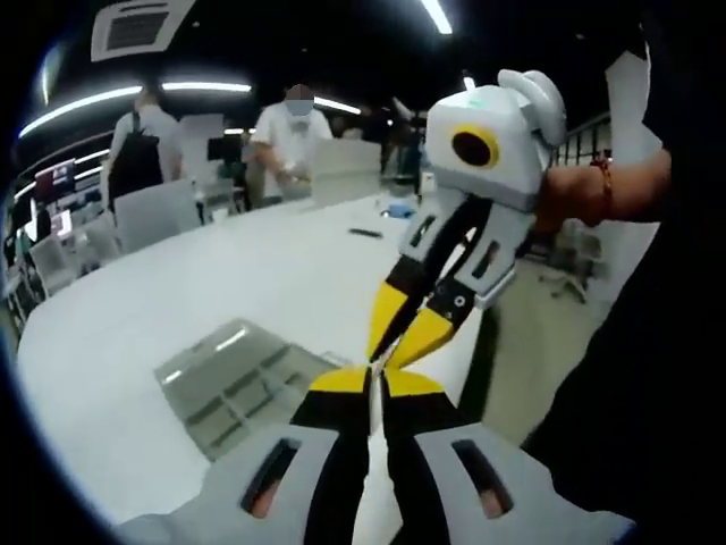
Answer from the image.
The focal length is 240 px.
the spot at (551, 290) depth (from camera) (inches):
79.4
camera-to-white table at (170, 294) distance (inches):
15.8
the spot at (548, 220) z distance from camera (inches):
6.4
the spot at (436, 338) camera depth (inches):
4.9
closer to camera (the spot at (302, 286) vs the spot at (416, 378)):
spot at (416, 378)
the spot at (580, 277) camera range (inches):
72.4
